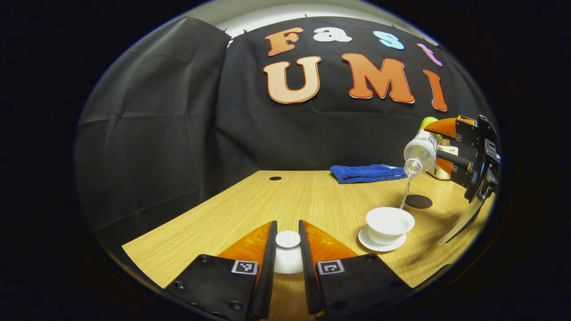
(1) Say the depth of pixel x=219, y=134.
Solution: The camera is 78 centimeters from pixel x=219, y=134.
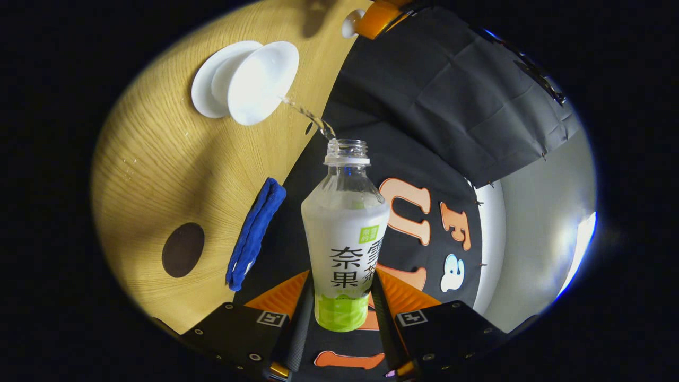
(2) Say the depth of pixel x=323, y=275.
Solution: The camera is 10 centimeters from pixel x=323, y=275.
